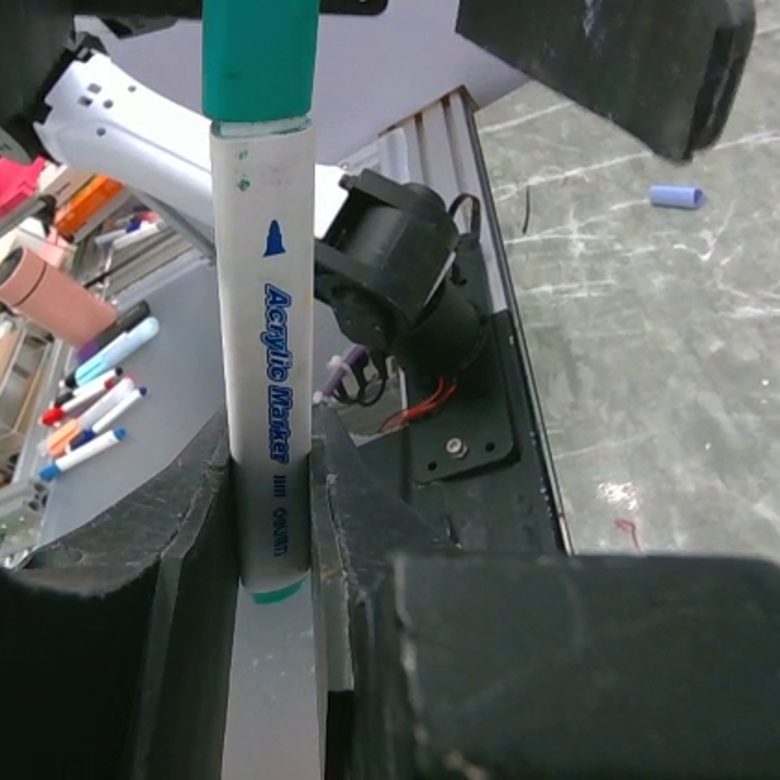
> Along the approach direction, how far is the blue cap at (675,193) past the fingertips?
Approximately 28.6 cm.
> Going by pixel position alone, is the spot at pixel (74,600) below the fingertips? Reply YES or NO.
YES.
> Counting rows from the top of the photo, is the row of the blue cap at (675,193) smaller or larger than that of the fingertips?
Smaller.
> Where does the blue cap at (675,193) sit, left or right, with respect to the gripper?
Right.
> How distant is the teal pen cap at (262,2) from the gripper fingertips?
Approximately 9.0 cm.
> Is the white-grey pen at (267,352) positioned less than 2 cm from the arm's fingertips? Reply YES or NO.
NO.
